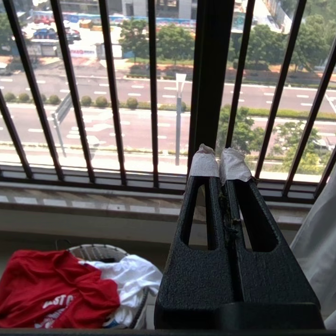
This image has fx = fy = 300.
How far back from the lens is the white cloth @ <130, 276>, in inches? Digits only.
35.9
Is it more than 80 inches from the camera to the spot at <132, 114>? (yes/no)
no
Depth estimate for the laundry basket @ <97, 252>, please. (in inches) Digits only.
40.4
Does the camera see the spot at <146, 254> at a greater distance than the spot at <215, 71>? (yes/no)
yes
How far apart are the red garment @ <51, 289> and the laundry basket @ <97, 252> in real space, point to point, in inches? Digits only.
7.1
How far is the spot at <205, 65> from where the picture was taken, in inches? Digits only.
35.6
Estimate depth: the spot at <296, 165>. (in inches) Digits only.
42.9
Compute the depth of the red garment @ <51, 289> in camera coordinates. (in inches) Digits only.
35.3
